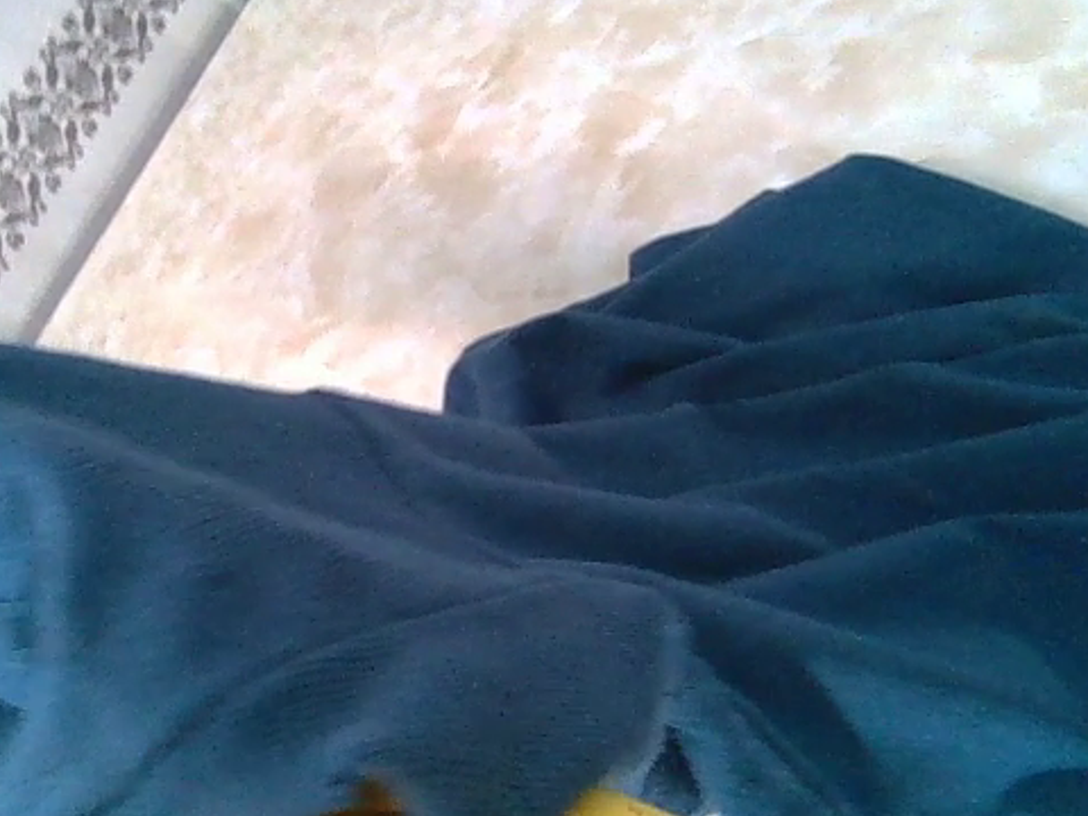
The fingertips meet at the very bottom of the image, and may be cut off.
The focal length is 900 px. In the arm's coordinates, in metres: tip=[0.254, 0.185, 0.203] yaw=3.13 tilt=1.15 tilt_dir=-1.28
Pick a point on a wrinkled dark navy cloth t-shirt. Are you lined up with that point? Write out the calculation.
Wrinkled dark navy cloth t-shirt: pixel (794, 538)
Where the gripper would land if lowered straight down: (471, 799)
Error right in the image ≈ 0.012 m
Error up in the image ≈ 0.095 m
Image right, in the arm's axes = (cos(yaw), sin(yaw)) = (cos(3.13), sin(3.13)) = (-1.000, 0.012)
Image up, in the arm's axes = (-sin(yaw), cos(yaw)) = (-0.012, -1.000)
Move = error right · image right + error up · image up = 0.012 · (-1.000, 0.012) + 0.095 · (-0.012, -1.000) = (-0.013, -0.095) m
Target = tip + move = (0.254, 0.185) + (-0.013, -0.095) = (0.241, 0.090) m
Distance to move = √((-0.013)² + (-0.095)²) = 0.096 m
Lined up (within 0.02 m)? 0.096 ≥ 0.02, so no
